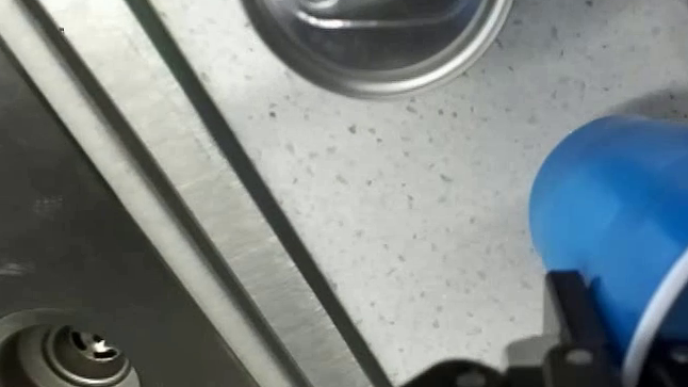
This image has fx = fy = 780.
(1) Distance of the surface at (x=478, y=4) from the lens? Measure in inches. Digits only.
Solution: 9.9
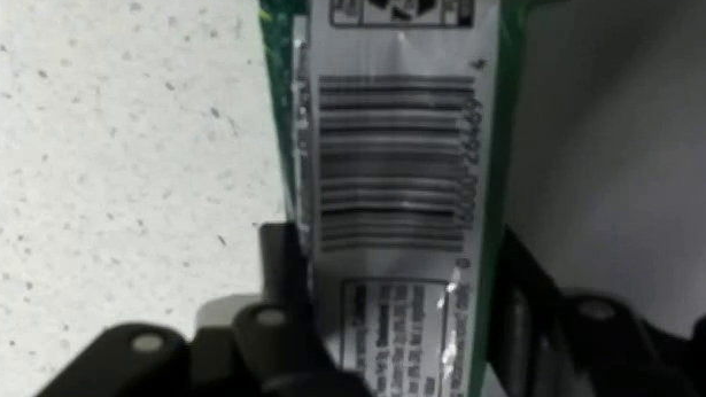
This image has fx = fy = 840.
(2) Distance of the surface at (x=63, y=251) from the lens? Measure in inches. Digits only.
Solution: 9.4
